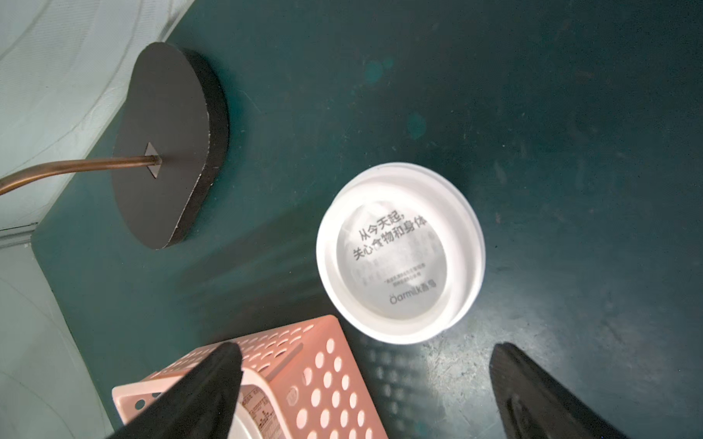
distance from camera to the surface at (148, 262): 37 centimetres
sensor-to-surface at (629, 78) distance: 11 centimetres
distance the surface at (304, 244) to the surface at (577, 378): 20 centimetres
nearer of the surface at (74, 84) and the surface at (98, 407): the surface at (74, 84)
